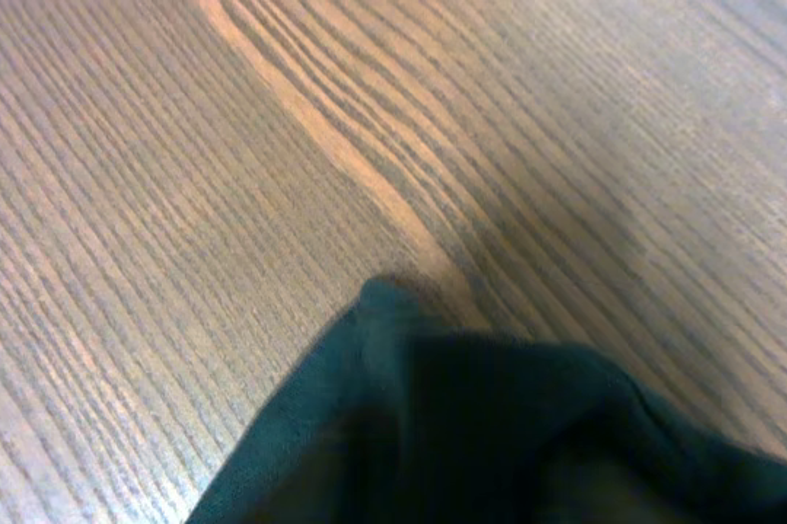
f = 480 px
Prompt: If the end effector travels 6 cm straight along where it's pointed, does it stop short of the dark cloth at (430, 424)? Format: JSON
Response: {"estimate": false}

